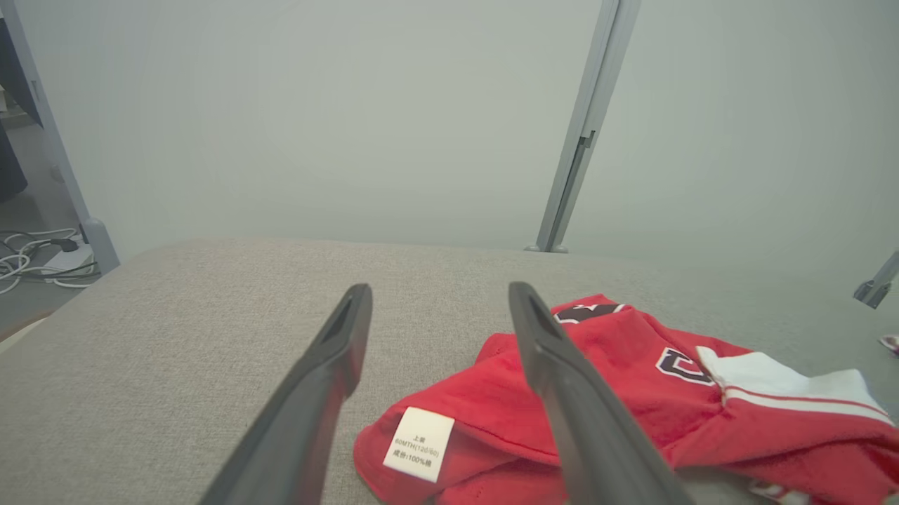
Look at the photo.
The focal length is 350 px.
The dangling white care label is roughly 2.6 cm across.
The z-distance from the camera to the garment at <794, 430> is 19.1 cm.
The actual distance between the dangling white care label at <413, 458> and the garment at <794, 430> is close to 22.3 cm.
